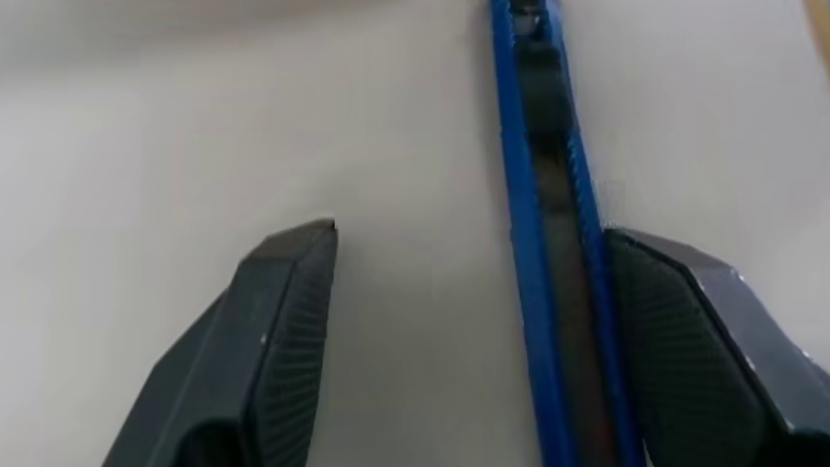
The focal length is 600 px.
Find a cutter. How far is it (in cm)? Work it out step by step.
Position in the image: (544, 222)
Edge pixels: (516, 277), (607, 260)
Apparent size = sqrt((607 - 516)^2 + (277 - 260)^2) = 93 px
Physical size: about 1.5 cm
Distance = focal length * physical size / apparent size = 600 * 1.5 / 93 = 9.7 cm
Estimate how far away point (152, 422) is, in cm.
6.0
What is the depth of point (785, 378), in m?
0.060
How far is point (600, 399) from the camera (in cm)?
8.5
